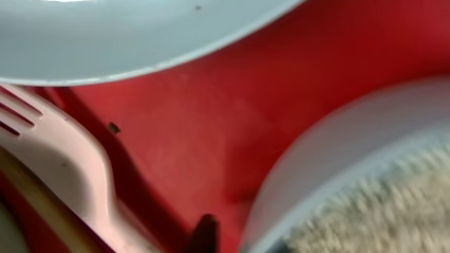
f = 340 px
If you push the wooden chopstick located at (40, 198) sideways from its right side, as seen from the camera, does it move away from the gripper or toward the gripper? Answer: away from the gripper
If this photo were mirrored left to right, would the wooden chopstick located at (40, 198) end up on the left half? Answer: no
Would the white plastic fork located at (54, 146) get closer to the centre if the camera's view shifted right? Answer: no
